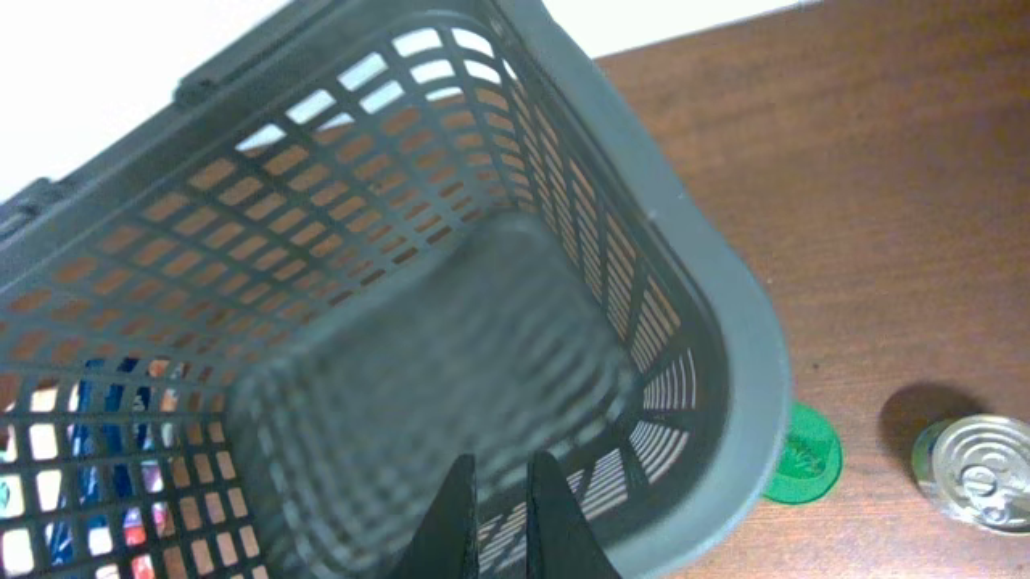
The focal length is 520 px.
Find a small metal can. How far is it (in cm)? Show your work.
Location: (971, 452)
Edge pixels: (971, 417), (971, 521)
Size in the image = 521 - 417 = 104 px
True size: about 6.8 cm
Distance = focal length * true size / size in the image = 520 * 6.8 / 104 = 34.0 cm
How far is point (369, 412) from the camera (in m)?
0.47
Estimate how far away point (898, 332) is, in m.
0.41
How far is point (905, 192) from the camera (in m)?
0.43
